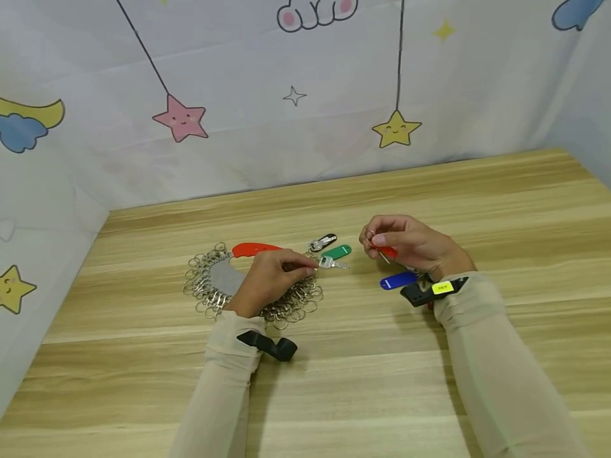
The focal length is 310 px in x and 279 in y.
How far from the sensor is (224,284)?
0.54 m

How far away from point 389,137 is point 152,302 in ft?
1.86

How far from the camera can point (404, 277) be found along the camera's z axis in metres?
0.51

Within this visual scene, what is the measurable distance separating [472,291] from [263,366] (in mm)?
298

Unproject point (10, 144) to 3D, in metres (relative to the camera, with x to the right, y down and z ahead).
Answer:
(-0.530, -0.168, 0.519)

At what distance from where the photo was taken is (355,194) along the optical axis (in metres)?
0.64

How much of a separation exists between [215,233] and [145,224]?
0.616 ft

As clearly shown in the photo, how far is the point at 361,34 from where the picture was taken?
479 mm

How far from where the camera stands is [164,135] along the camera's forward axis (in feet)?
1.96

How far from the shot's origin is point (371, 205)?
24.14 inches

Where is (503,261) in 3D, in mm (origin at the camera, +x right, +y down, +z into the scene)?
(302, 55, 505)

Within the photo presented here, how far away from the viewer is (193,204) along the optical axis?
27.73 inches

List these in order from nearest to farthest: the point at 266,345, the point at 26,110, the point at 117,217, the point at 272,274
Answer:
the point at 266,345
the point at 272,274
the point at 26,110
the point at 117,217

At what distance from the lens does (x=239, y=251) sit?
588 millimetres

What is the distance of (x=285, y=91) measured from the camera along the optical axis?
0.54 m

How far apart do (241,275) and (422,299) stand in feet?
0.97

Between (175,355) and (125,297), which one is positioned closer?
(175,355)

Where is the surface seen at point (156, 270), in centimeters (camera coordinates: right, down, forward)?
(-28.5, 8.9, 57.5)

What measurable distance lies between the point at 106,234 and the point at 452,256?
2.243 feet

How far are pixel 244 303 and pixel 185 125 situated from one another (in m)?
0.40

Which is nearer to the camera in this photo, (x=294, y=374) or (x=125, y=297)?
(x=294, y=374)

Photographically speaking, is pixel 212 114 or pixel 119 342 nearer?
pixel 119 342

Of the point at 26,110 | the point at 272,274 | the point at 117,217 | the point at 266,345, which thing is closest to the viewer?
the point at 266,345
